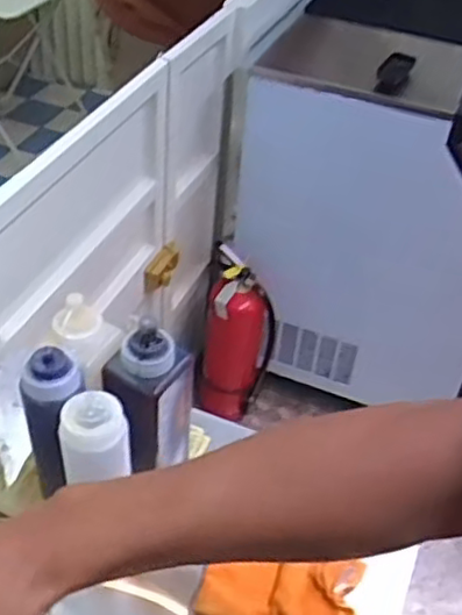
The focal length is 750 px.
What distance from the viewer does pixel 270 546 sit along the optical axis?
41.6 centimetres

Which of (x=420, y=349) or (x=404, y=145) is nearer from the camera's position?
(x=404, y=145)

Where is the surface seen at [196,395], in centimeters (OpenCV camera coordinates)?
(-8.5, 21.4, 181.7)

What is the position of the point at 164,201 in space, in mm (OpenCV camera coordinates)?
(-132, -210, 1492)

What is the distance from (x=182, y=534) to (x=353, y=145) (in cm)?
114.4

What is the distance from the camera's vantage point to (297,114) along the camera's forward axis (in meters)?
1.454

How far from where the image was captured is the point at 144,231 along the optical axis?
1509 mm

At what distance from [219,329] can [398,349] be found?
1.403 feet

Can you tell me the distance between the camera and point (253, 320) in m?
1.711

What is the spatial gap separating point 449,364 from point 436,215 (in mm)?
436

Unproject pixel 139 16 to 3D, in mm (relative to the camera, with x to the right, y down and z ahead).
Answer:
(-232, -734, 1895)

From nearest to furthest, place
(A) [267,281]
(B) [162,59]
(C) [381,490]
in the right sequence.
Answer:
1. (C) [381,490]
2. (B) [162,59]
3. (A) [267,281]

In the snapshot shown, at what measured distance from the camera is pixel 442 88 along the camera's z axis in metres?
1.435

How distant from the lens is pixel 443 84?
1439 millimetres

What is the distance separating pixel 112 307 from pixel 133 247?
155 millimetres

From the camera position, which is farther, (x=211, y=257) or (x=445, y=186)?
(x=211, y=257)

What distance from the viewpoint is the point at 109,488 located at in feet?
1.409

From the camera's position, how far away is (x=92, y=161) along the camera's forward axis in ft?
4.377

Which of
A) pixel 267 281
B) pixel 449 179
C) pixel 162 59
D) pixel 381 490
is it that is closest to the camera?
pixel 381 490

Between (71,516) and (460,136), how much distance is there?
3.811 feet

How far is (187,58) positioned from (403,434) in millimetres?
1089

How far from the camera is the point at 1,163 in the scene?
2810mm

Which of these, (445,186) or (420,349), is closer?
(445,186)
